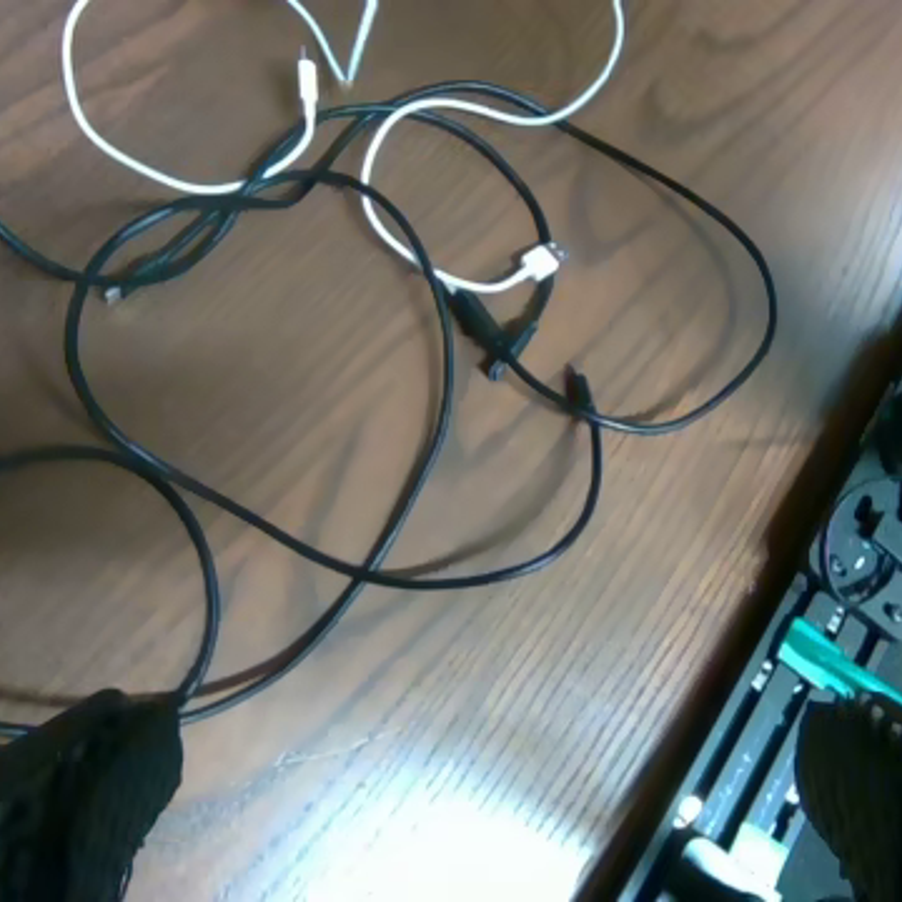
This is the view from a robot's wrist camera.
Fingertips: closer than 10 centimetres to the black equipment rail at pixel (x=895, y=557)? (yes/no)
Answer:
No.
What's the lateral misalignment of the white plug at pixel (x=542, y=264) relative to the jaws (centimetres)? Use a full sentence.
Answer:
Centering the tool tip on the white plug at pixel (x=542, y=264) calls for a sideways translation of 2.4 centimetres to the right.
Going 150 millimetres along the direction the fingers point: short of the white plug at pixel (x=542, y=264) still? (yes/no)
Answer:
Yes.
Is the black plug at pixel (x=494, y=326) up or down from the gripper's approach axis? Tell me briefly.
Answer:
Go down.
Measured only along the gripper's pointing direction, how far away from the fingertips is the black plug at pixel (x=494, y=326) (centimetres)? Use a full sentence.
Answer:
The approach depth from the fingertips to the black plug at pixel (x=494, y=326) is about 31.3 centimetres.
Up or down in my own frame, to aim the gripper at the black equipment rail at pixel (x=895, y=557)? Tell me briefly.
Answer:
It's down.
